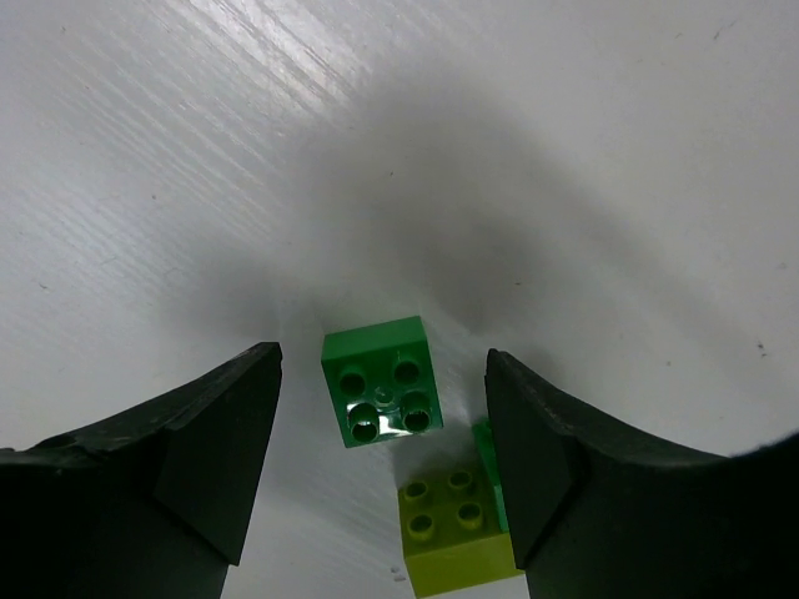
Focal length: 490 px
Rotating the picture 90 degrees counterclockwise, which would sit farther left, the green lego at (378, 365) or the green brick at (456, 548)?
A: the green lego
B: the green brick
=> A
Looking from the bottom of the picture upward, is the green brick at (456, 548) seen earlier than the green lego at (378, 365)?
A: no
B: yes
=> B
